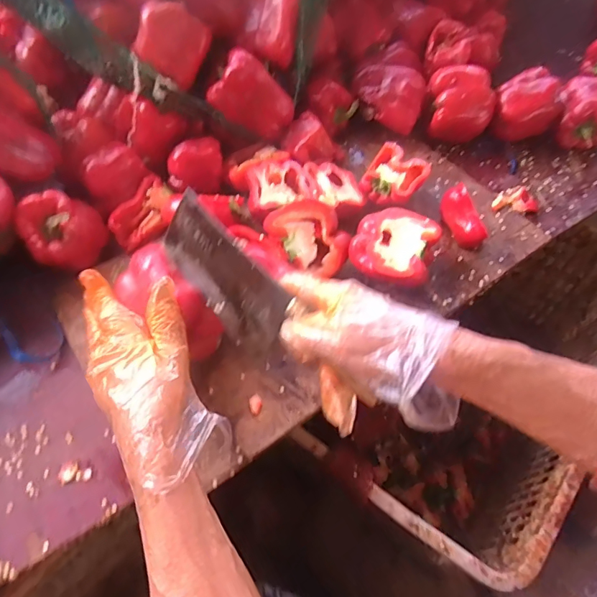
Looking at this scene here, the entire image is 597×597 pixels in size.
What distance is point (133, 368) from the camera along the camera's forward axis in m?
0.339

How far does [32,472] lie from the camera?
43.3 centimetres

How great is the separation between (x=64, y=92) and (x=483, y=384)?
2.168ft

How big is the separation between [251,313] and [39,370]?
27.9 centimetres

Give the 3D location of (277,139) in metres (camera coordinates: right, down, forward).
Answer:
(-0.029, -0.222, 0.619)

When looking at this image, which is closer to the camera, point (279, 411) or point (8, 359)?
point (279, 411)

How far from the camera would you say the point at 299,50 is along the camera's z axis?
60.2cm

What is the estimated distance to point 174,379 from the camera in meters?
0.339

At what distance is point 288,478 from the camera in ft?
2.436

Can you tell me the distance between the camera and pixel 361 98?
2.067 feet

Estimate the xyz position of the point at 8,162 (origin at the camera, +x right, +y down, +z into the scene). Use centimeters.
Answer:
(-32.9, -15.4, 50.8)

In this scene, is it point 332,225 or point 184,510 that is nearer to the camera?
point 184,510

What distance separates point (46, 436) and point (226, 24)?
20.71 inches

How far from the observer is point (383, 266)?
0.478 metres

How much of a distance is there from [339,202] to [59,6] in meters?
0.402

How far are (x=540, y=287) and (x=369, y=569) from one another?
0.550 metres

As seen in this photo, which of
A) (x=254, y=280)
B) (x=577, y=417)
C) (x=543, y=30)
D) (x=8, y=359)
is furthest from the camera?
(x=543, y=30)

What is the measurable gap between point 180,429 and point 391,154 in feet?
1.411

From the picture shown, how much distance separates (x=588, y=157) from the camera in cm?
63.5

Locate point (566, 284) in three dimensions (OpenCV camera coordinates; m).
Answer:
(0.452, -0.024, 0.747)

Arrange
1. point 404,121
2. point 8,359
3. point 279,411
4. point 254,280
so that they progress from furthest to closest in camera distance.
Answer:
1. point 404,121
2. point 8,359
3. point 279,411
4. point 254,280

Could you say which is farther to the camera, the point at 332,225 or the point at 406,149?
the point at 406,149

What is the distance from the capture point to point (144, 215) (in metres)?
0.563
